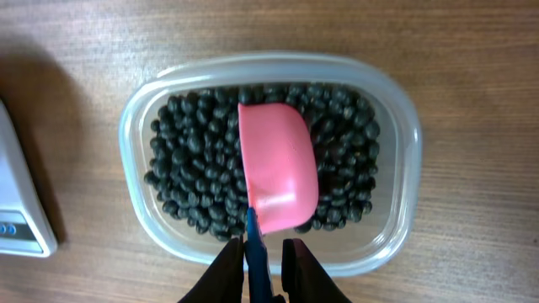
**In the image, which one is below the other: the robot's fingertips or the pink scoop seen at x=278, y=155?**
the robot's fingertips

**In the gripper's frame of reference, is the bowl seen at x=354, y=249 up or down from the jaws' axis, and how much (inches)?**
1.7 inches down

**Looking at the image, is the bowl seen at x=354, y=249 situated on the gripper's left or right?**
right

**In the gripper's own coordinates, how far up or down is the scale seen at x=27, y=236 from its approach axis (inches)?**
5.0 inches down

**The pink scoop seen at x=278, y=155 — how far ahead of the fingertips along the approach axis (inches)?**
about 2.0 inches

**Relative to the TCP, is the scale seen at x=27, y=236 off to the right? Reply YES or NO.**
NO

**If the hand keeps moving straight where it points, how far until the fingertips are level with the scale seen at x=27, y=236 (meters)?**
about 0.145 meters

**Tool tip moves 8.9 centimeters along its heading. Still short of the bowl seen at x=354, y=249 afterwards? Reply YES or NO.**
NO

